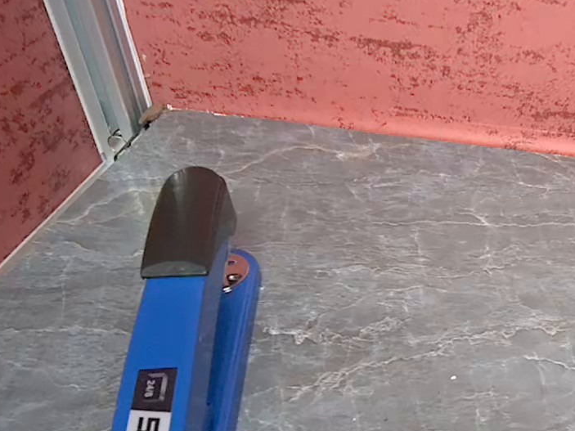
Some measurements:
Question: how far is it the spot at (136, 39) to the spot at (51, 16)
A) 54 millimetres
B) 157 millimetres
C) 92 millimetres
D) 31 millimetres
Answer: A

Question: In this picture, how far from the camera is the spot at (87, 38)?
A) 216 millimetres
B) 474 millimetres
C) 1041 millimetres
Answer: B

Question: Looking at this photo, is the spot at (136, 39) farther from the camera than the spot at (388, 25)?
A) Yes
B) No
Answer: A

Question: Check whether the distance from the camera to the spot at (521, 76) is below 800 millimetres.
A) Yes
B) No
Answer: A

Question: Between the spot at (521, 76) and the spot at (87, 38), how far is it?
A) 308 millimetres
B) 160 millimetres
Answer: A

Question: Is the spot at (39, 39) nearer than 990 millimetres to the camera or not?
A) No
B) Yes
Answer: B

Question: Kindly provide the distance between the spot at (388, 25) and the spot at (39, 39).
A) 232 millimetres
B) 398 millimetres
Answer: A

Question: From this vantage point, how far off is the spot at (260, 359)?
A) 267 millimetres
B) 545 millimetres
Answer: A

